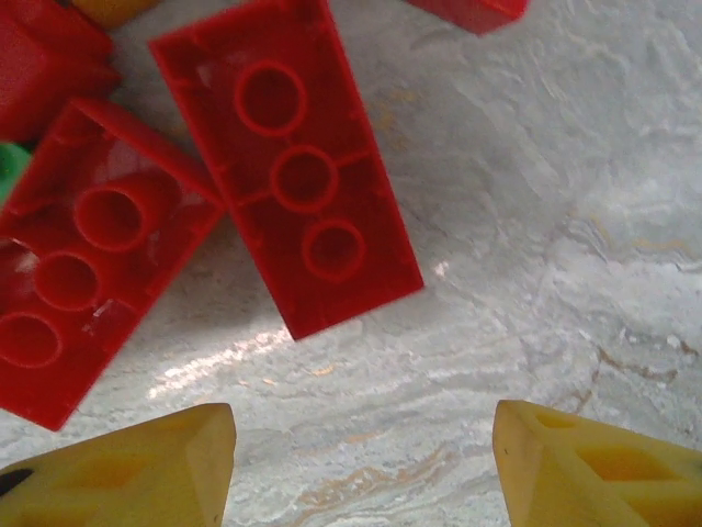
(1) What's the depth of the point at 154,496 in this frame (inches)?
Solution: Roughly 2.4 in.
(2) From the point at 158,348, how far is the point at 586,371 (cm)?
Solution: 13.3 cm or so.
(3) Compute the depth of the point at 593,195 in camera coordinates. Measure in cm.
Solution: It's 12.1 cm away.
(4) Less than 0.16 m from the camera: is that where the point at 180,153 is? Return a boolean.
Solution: true
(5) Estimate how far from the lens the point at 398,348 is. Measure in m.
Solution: The point at 398,348 sits about 0.127 m away.
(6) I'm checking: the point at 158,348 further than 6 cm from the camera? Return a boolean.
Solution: true
